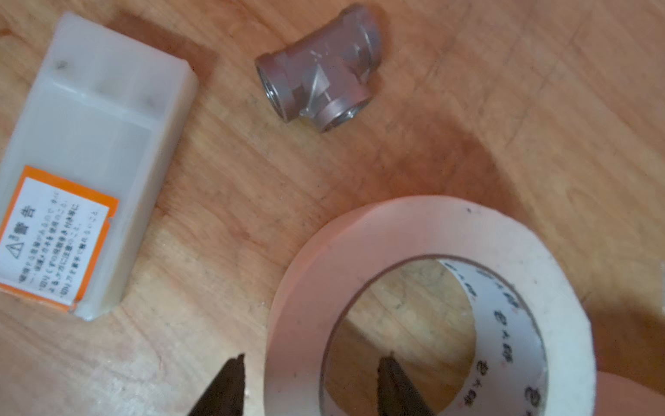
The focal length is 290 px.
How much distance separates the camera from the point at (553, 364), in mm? Estimated at 110mm.
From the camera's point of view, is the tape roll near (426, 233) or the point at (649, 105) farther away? The farther one is the point at (649, 105).
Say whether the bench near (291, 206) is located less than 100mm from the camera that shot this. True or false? false
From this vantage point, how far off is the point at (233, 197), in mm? 123mm or so.
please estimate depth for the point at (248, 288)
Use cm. 12cm, roughly.
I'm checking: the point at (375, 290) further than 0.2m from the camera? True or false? false
